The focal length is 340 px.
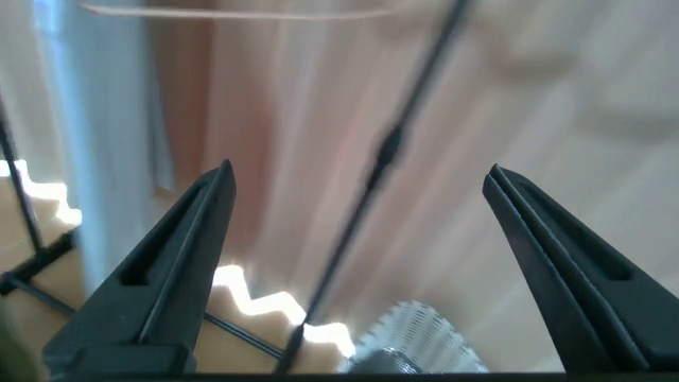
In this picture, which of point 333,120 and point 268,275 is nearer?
point 333,120

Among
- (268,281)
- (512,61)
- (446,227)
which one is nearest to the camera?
(512,61)

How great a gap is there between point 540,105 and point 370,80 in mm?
283

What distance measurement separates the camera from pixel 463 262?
820mm

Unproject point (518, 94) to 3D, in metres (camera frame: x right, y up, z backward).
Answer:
(0.294, 0.162, -0.554)

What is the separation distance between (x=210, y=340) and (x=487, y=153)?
820 millimetres

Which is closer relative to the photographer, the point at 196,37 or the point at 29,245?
the point at 196,37

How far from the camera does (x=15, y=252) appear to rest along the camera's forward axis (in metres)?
0.923

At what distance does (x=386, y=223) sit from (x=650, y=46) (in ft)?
1.746

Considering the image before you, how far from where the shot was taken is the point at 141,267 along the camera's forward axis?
9.3 centimetres

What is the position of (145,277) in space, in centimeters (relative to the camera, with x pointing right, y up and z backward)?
(-5.1, -2.2, -9.0)

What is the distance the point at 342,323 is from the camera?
105.9cm

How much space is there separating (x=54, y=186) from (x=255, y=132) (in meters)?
0.752

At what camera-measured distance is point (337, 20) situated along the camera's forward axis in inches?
21.73

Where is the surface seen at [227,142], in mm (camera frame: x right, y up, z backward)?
(-247, 115, -766)

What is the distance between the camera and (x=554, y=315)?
10.8cm

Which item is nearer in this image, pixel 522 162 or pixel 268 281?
pixel 522 162

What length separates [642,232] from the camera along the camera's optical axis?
66.7 cm

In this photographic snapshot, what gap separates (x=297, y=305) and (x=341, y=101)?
67.0 centimetres

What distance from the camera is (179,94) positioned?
28.26 inches

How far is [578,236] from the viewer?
0.101 metres

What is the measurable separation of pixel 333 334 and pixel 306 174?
53.8 cm

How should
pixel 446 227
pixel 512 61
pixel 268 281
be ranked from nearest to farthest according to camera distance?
pixel 512 61 → pixel 446 227 → pixel 268 281
